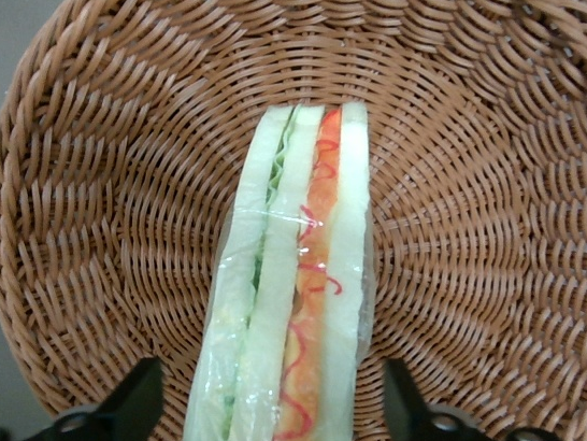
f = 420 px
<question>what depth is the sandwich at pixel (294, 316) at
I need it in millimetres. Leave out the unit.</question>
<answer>132</answer>
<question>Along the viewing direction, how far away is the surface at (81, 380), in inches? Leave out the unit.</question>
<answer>8.1</answer>
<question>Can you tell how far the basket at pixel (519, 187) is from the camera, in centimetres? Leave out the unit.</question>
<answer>20.4</answer>
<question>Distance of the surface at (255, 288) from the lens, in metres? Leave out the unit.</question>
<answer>0.138</answer>
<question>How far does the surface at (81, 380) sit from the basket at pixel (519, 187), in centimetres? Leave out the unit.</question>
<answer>23.8</answer>
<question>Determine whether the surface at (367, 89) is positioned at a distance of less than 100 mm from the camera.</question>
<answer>no</answer>
